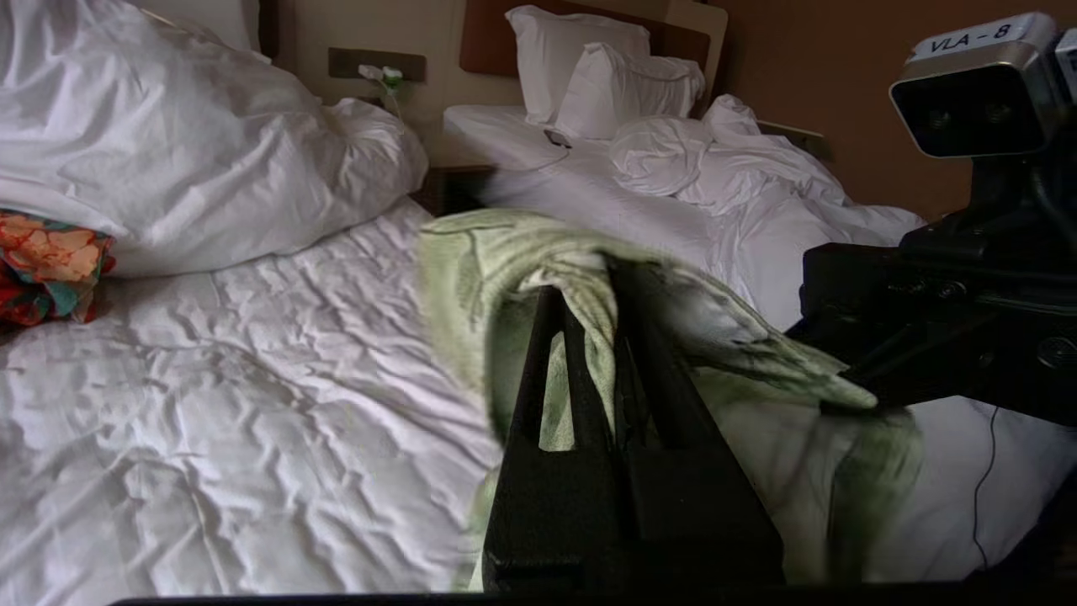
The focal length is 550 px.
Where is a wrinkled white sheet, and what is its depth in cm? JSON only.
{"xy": [211, 404], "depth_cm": 63.4}
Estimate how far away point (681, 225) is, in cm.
146.1
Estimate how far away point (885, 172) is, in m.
1.98
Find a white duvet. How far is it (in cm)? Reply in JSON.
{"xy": [169, 143], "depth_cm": 78.4}
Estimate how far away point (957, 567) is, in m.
1.01
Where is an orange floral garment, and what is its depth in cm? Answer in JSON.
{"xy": [46, 265], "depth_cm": 66.9}
